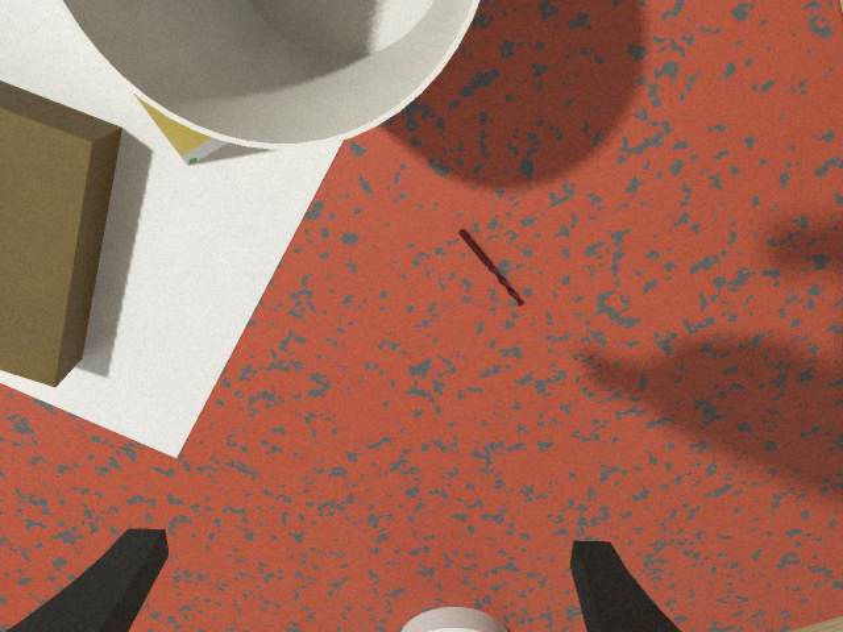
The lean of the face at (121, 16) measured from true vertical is 2 deg.
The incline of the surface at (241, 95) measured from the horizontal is 88 deg.
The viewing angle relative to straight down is 28 deg.
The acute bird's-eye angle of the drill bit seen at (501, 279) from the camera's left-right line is 51 deg.
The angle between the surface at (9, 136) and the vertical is 90 deg.
